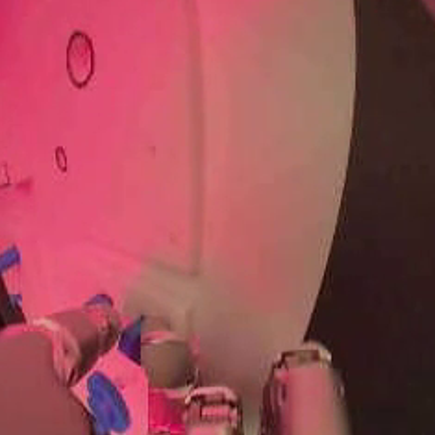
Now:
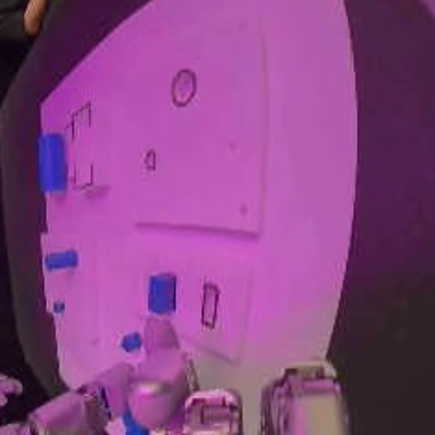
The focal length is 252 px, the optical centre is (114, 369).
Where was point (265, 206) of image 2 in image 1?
[200, 233]
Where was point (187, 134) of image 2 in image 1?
[94, 126]
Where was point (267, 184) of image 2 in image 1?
[201, 203]
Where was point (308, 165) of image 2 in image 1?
[260, 182]
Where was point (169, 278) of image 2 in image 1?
[102, 302]
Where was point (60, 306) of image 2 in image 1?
[18, 297]
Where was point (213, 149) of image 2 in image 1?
[127, 149]
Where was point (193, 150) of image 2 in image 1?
[103, 150]
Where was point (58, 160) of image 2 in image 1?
out of view
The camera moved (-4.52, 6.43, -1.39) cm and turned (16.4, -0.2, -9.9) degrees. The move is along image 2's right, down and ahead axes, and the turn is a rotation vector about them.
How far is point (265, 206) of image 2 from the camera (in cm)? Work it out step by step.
Match in image 1: (200, 233)
Lens distortion: too large to triangulate
Depth ≈ 11.6 cm
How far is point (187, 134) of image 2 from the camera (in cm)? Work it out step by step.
Match in image 1: (94, 126)
Lens distortion: too large to triangulate
Depth ≈ 13.7 cm
